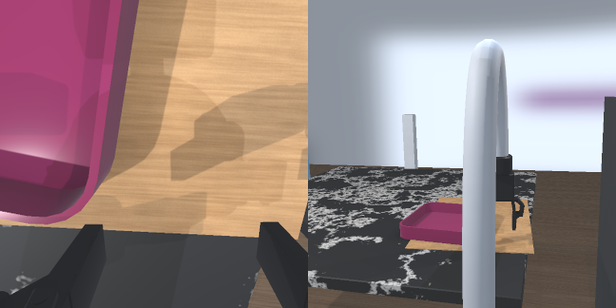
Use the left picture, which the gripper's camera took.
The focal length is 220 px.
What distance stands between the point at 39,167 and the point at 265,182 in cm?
14.3

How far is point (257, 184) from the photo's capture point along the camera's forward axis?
0.457ft

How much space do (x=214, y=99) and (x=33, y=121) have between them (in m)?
0.106

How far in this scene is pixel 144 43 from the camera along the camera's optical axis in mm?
121

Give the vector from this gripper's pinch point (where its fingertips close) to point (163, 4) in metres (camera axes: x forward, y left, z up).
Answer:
(0.015, 0.007, 0.118)

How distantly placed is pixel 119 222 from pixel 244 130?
0.101 m

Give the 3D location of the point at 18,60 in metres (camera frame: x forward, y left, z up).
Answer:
(0.125, 0.073, 0.050)

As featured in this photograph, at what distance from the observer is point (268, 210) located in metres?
0.144

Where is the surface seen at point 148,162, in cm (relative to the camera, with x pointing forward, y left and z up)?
(14.0, 0.3, -0.5)

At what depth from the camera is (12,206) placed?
0.394ft

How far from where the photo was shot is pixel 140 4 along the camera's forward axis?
11.5 cm

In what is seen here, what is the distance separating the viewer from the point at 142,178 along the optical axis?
0.469 ft

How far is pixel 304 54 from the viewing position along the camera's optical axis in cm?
11.6

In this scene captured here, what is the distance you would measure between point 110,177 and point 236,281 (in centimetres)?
12.4

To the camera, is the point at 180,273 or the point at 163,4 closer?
the point at 163,4

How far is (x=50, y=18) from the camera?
4.63 inches

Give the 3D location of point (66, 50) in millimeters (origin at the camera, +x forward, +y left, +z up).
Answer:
(121, 47, 55)

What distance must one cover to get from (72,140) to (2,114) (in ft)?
0.137

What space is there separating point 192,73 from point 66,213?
0.100 meters

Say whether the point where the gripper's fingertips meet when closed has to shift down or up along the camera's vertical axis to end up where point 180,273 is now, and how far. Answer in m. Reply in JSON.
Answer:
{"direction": "down", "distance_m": 0.050}

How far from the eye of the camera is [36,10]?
0.117 m
